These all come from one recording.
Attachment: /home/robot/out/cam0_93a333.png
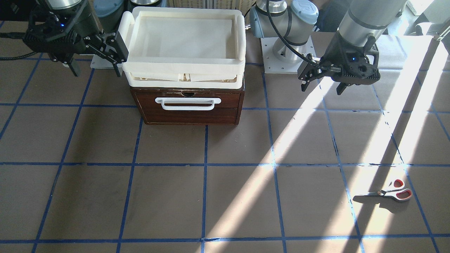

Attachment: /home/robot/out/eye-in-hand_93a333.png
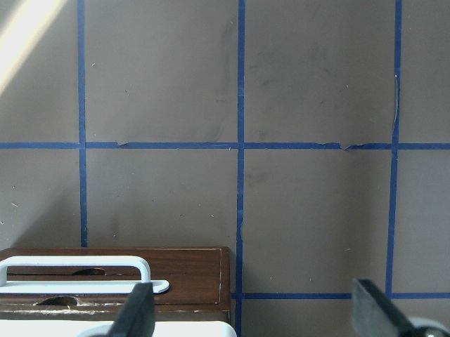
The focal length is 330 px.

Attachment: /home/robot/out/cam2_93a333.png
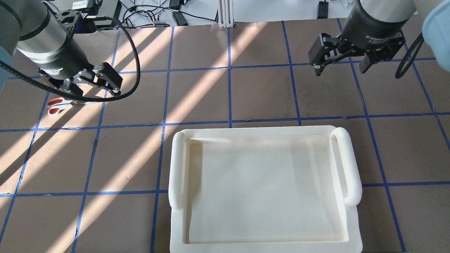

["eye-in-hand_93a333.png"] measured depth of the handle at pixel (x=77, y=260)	0.349 m
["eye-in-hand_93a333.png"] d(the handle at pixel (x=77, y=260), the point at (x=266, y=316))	0.313 m
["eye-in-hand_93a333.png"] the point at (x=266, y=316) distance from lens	0.520 m
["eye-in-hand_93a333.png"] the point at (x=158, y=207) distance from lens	0.509 m
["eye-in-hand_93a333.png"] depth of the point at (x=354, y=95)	0.497 m
